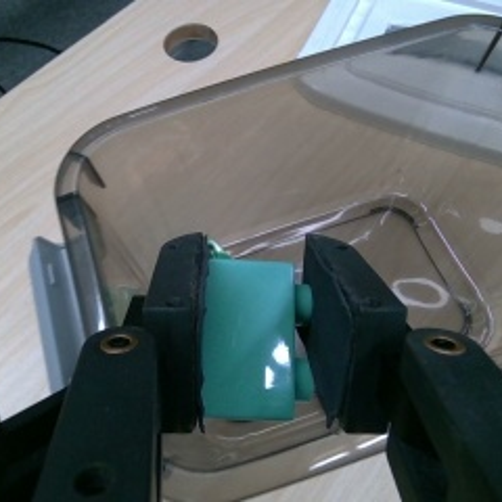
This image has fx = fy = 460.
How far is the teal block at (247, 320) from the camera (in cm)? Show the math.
Physical size ≈ 3.5 cm
Opposite edges: (247, 260), (247, 419)
Size in pixels = 419 - 260 = 159 px
Depth = focal length × physical size / size in pixels = 460 × 3.5 / 159 = 10.1 cm
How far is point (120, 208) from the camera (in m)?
0.234
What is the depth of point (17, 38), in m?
1.360
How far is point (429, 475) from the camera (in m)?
0.067
